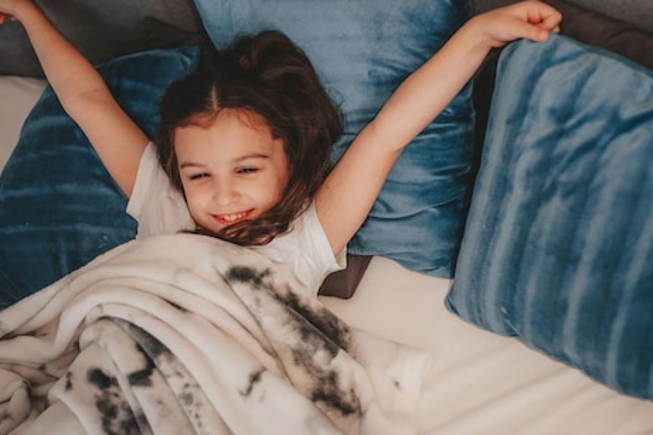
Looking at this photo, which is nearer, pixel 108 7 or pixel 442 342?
pixel 442 342

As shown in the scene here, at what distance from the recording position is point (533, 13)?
3.35 ft

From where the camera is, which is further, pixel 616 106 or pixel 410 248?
pixel 410 248

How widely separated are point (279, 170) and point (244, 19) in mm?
299

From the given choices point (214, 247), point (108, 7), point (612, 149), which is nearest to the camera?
point (612, 149)

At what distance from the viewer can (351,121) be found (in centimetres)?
120

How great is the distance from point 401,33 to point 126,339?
26.3 inches

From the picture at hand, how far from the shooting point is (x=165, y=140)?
1.28 metres

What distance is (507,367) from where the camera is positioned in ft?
3.60

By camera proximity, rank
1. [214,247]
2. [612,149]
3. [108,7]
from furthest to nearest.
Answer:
1. [108,7]
2. [214,247]
3. [612,149]

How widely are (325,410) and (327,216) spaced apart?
1.11 ft

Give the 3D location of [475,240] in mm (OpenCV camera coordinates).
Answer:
(244, 37, 1076)

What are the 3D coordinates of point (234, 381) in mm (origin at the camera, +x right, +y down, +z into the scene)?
(-135, 242, 986)

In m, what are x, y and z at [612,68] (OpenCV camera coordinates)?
(0.40, -0.21, 0.92)

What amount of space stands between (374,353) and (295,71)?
0.51 m

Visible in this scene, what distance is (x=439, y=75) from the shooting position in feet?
3.49

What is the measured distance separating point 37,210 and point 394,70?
75 centimetres

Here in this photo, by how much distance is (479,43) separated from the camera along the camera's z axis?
105cm

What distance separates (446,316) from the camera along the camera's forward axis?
119cm

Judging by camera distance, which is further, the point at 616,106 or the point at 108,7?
the point at 108,7

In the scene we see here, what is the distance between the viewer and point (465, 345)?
1.14 meters

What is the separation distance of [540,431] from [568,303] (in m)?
0.21

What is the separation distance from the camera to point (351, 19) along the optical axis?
1145mm
